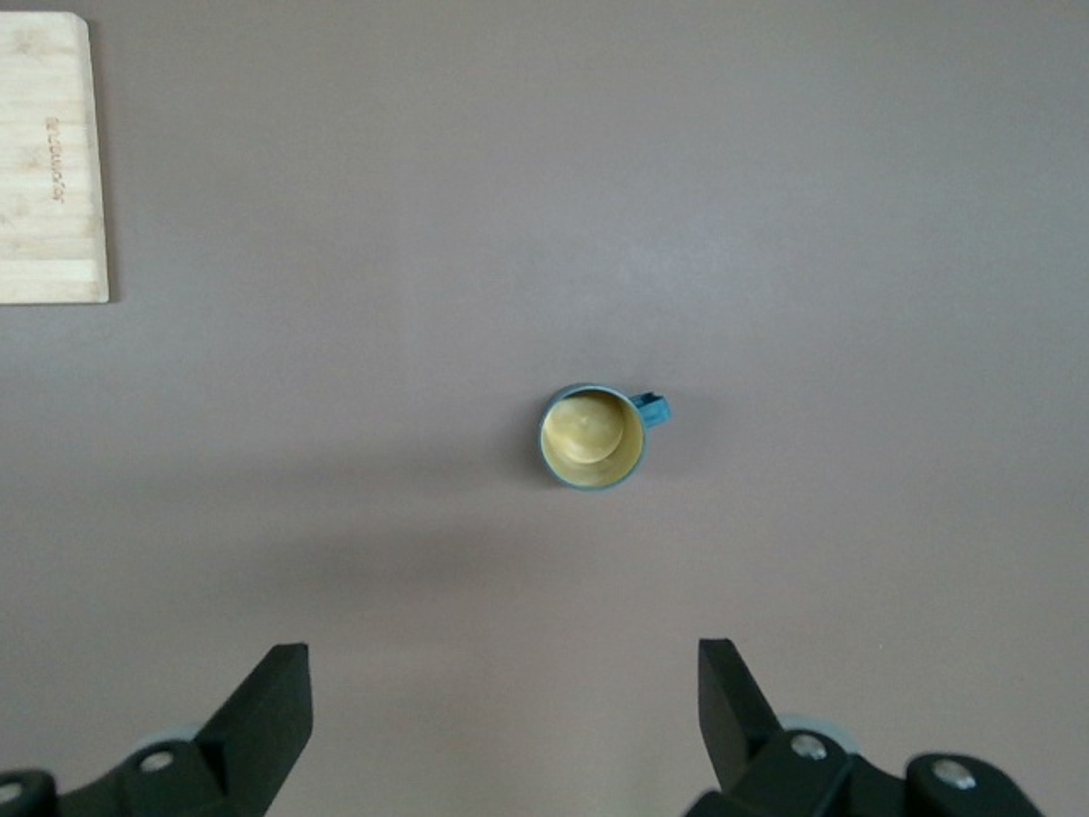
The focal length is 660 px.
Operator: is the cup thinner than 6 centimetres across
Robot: No.
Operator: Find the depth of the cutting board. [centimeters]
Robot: 57
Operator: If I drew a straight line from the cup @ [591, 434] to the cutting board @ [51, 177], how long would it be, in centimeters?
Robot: 52
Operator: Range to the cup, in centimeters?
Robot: 59
